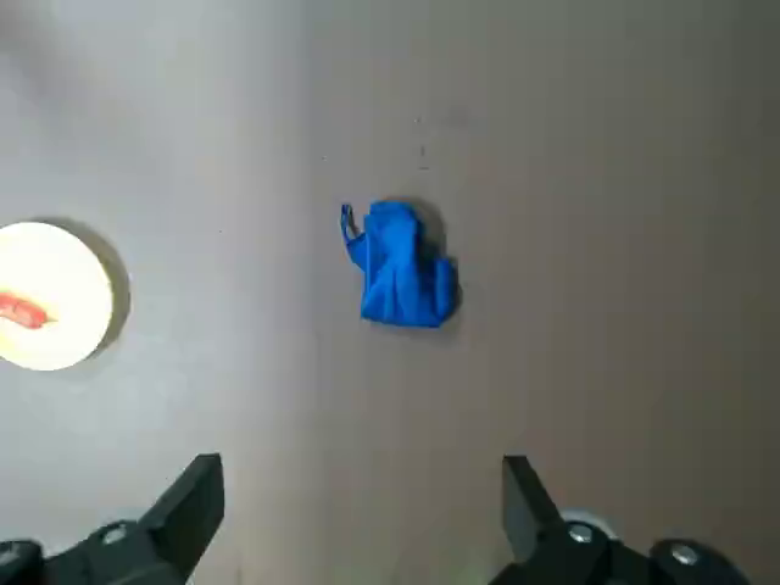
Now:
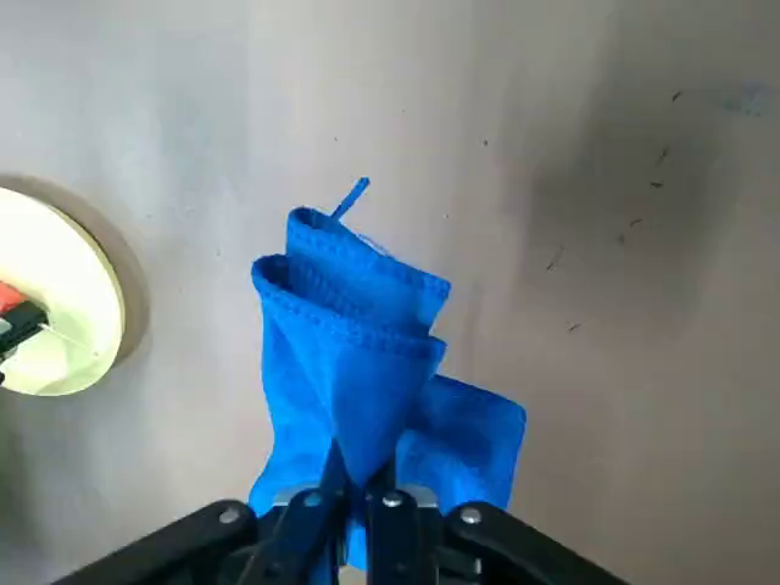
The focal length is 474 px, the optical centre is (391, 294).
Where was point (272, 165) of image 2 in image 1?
[201, 186]
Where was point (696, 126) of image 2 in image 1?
[433, 133]
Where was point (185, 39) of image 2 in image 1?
[148, 123]
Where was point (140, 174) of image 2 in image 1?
[122, 203]
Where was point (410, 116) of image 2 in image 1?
[277, 148]
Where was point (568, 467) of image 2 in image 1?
[422, 368]
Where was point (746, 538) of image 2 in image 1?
[557, 405]
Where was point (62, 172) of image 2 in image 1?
[73, 208]
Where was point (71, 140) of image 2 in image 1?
[79, 188]
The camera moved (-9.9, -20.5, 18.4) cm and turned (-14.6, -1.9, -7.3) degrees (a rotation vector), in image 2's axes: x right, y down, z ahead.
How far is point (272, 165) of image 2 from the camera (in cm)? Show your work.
Match in image 1: (201, 186)
Lens distortion: small
With the camera's turn undone = (201, 186) rotated by (14.6, 1.9, 7.3) degrees = (225, 25)
Disparity in y = 25 - 165 = -140 px
Pixels from centre = 25 - 294 = -269 px
Depth = (focal length × move down - pixels from centre × move ahead) / disparity = (474 × (-20.5) - (-269) × 18.4) / (-140) = (-9717 - (-4949.6)) / (-140) = -4767.4 / (-140) = 34.1 cm
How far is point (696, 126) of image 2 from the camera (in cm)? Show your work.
Match in image 1: (433, 133)
Lens distortion: small
With the camera's turn undone = (433, 133) rotated by (14.6, 1.9, 7.3) degrees = (487, -10)
Disparity in x = 487 - 696 = -209 px
Pixels from centre = 487 - 391 = 96 px
Depth = (focal length × move right - pixels from centre × move ahead) / disparity = (474 × (-9.9) - 96 × 18.4) / (-209) = (-4692.6 - 1766.4) / (-209) = -6459 / (-209) = 30.9 cm
